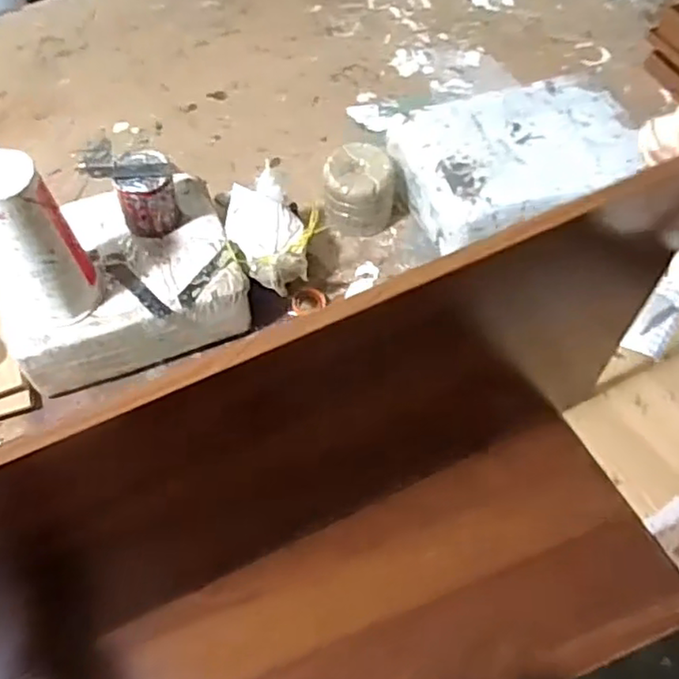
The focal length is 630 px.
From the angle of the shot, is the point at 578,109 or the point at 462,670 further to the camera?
the point at 578,109

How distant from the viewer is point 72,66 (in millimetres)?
1027

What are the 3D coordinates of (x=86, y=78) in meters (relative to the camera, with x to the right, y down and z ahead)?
(-0.411, -0.418, 1.015)

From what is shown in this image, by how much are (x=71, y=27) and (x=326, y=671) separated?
3.580ft

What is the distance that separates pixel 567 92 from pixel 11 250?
0.710m

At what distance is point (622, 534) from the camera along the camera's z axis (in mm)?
609

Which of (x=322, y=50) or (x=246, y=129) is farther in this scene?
(x=322, y=50)

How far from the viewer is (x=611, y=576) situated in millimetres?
583

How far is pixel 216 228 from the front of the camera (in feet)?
2.438

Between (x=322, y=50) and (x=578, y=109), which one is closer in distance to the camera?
(x=578, y=109)

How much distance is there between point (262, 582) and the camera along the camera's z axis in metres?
0.586

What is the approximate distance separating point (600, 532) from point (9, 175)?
2.068 ft

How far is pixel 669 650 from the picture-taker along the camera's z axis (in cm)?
133.5

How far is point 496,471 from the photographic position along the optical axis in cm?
62.8

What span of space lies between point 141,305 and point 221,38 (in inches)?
24.21

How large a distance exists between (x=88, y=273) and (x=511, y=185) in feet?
1.626

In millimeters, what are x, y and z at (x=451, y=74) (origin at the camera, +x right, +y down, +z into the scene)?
(175, -420, 1054)

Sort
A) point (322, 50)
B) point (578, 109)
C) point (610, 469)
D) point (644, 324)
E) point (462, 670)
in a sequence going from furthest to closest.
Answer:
point (322, 50) > point (578, 109) > point (644, 324) > point (610, 469) > point (462, 670)

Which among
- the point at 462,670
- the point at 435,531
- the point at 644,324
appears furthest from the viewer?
the point at 644,324

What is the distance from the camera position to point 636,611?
1.835ft

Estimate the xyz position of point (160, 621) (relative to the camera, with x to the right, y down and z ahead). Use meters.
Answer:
(-0.164, 0.258, 0.548)

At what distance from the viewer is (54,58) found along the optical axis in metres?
1.037

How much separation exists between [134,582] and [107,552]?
0.037 metres
